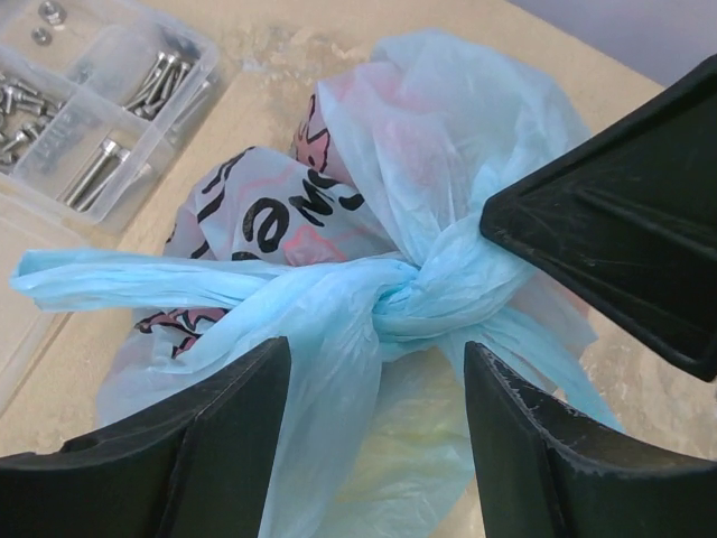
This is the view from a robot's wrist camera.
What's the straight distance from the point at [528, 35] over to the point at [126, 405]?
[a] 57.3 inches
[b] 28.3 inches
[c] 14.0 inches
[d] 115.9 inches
c
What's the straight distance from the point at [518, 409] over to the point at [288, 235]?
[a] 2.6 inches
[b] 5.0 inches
b
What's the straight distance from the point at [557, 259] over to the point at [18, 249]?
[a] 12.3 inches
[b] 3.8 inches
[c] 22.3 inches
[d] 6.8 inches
a
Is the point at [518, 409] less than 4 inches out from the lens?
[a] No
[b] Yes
b
